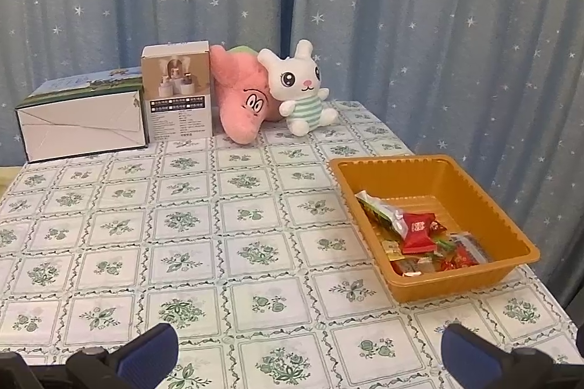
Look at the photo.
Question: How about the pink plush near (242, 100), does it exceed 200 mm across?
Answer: No.

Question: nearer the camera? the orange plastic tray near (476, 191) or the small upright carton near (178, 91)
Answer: The orange plastic tray is closest.

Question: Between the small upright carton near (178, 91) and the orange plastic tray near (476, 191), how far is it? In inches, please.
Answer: Around 22.2 in, point to point.

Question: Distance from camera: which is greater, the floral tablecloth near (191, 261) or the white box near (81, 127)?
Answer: My answer is the white box.

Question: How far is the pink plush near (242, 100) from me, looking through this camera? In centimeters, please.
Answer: About 76.1 cm.

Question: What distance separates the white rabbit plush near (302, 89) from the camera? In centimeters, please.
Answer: Depth: 75.7 cm.

